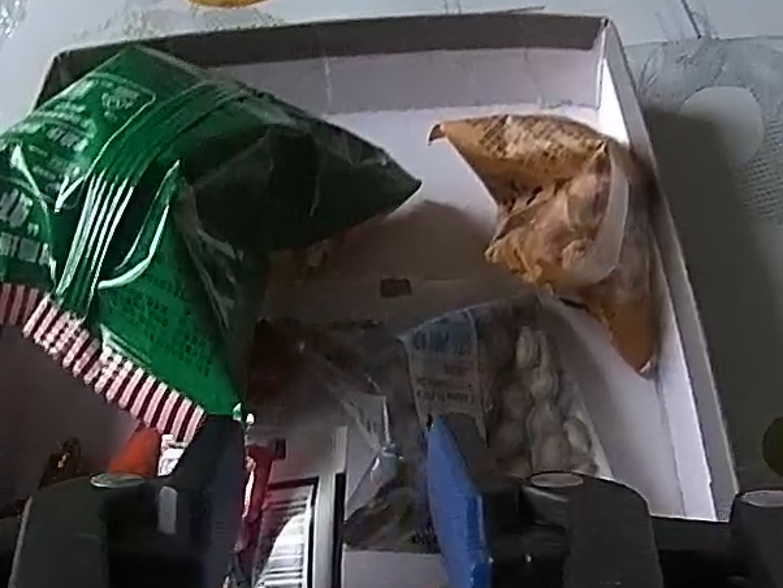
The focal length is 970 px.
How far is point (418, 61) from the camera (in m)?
0.331
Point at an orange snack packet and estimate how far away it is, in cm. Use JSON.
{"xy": [567, 190], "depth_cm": 25.8}
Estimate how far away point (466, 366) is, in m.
0.248
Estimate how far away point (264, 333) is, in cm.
24.9
